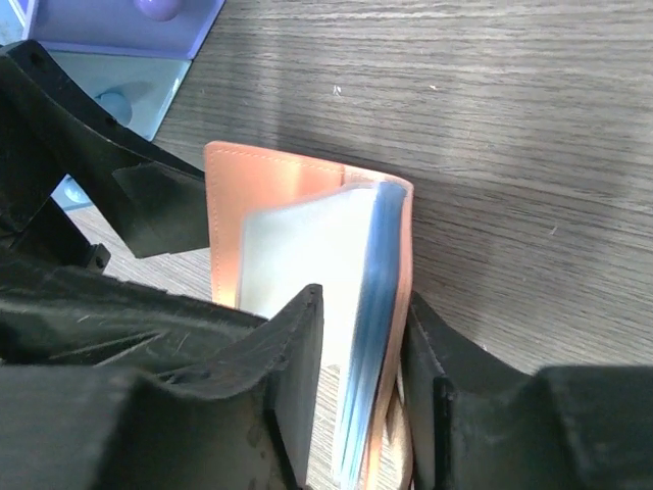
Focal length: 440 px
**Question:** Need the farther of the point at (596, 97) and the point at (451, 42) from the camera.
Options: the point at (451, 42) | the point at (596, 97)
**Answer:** the point at (451, 42)

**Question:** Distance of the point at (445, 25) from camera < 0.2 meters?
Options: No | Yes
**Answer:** Yes

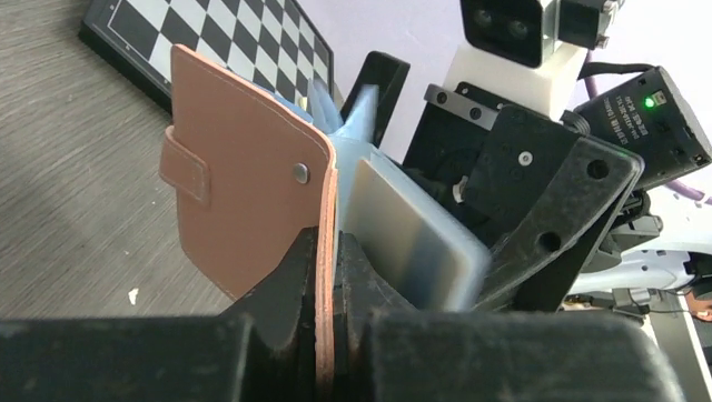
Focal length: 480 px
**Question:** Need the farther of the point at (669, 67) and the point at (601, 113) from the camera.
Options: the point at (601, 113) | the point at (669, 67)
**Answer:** the point at (669, 67)

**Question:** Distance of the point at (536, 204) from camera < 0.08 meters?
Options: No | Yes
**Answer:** No

